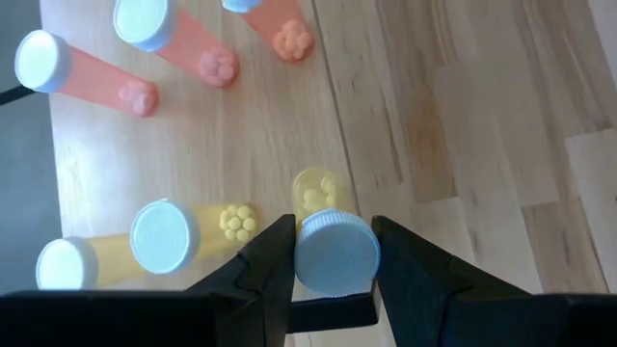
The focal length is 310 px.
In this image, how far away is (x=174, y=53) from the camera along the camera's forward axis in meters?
0.139

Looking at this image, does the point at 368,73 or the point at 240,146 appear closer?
the point at 240,146

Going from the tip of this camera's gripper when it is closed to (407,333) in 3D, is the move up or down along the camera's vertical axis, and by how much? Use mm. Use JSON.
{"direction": "down", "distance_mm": 20}

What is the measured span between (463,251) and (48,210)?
1948mm

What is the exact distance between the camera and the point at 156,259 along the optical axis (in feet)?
0.370

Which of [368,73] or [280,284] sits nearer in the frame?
[280,284]

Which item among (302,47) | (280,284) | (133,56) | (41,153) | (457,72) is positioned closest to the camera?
(280,284)

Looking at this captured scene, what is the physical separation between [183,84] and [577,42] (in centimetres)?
30.9

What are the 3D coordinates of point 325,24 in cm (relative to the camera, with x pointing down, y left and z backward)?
(-15.5, -1.5, -31.7)

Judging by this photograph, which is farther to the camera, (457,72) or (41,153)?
(41,153)

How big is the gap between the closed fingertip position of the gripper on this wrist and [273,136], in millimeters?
77

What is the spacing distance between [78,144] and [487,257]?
32.5 cm

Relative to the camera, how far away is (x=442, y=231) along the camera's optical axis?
0.904ft

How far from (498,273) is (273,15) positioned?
0.264 m

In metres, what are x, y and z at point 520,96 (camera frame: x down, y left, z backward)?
(-0.068, -0.179, -0.264)

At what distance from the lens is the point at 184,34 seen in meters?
0.135

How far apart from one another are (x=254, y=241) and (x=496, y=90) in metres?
0.274

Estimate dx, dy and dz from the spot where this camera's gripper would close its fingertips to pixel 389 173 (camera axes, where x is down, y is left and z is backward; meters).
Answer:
(-0.022, -0.064, -0.182)

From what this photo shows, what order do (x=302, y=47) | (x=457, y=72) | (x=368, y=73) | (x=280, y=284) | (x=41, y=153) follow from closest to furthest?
(x=280, y=284)
(x=302, y=47)
(x=457, y=72)
(x=368, y=73)
(x=41, y=153)

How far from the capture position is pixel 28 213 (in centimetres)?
159.5

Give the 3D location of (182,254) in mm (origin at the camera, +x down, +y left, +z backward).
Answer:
(28, 46, -111)

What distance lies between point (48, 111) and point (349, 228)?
2069 mm

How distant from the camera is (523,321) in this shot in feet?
0.138

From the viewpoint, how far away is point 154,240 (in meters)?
0.113

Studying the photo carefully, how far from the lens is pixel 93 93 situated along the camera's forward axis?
0.520 ft

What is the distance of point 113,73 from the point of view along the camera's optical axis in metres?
0.165

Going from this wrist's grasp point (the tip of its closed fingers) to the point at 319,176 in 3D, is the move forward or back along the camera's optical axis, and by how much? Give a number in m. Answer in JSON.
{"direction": "forward", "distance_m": 0.045}
